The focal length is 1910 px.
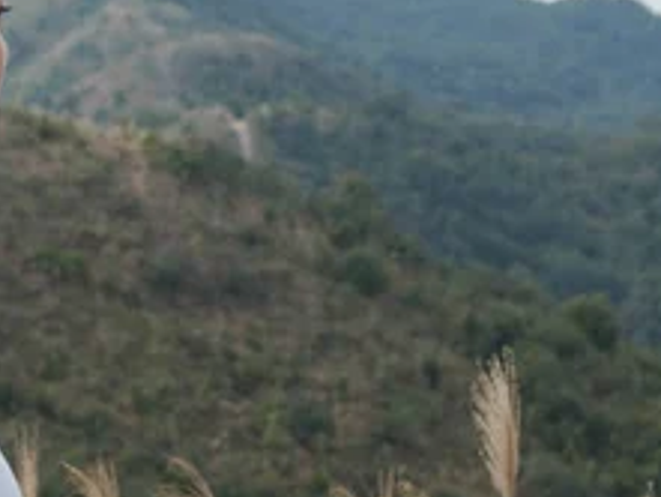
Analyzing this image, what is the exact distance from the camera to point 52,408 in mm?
22267

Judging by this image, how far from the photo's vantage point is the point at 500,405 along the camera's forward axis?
2264mm

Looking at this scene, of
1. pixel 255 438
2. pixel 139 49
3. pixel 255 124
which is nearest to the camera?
pixel 255 438

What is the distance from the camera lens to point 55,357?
23736 mm

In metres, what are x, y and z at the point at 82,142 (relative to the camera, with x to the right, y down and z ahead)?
(-3.93, -1.69, 30.14)

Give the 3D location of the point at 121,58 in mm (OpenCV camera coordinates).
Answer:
(-5367, -4891, 48843)

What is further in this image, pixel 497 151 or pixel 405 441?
pixel 497 151

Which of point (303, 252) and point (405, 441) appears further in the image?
point (303, 252)

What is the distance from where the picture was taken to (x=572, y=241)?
4195 centimetres

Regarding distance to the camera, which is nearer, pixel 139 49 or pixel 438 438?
pixel 438 438

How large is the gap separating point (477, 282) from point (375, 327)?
3.25 meters

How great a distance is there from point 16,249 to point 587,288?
55.0 ft

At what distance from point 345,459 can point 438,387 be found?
3.09m

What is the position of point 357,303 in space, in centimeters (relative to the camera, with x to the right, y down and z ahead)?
(39, 81, 2811)

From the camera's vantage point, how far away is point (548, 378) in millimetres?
25789

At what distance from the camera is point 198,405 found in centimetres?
2367

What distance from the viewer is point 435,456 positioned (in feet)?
76.8

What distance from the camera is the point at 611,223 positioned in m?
43.2

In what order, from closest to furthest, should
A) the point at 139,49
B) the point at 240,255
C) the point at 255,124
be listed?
the point at 240,255, the point at 255,124, the point at 139,49

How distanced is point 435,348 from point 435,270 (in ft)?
12.4

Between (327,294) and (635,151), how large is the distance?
67.2ft

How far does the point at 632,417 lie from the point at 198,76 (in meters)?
22.8

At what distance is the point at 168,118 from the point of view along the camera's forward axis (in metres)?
42.9
